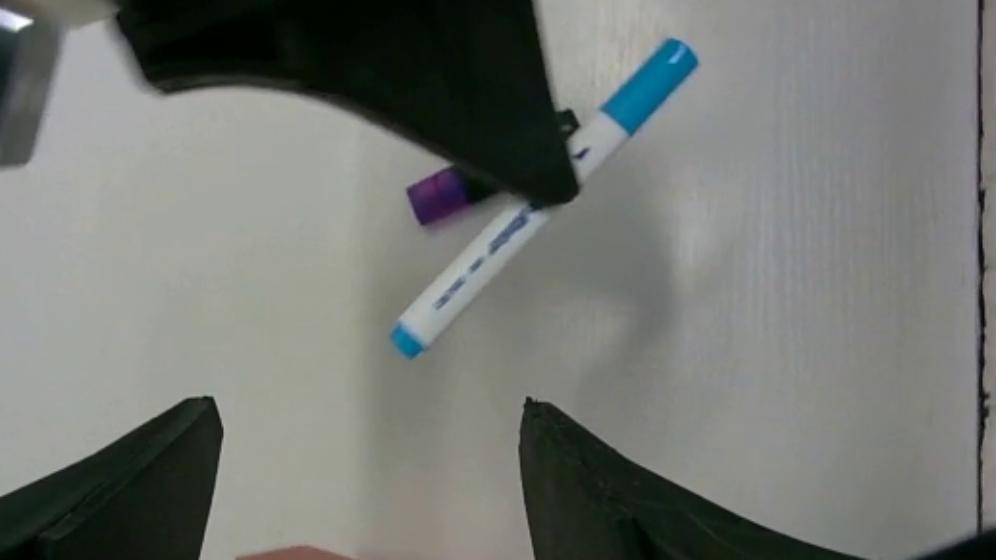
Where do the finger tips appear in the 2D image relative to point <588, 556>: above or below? Above
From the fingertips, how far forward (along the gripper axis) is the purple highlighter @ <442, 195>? 25.6 cm
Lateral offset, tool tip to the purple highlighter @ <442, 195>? Right 3.5 cm
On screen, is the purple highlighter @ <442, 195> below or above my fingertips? Above
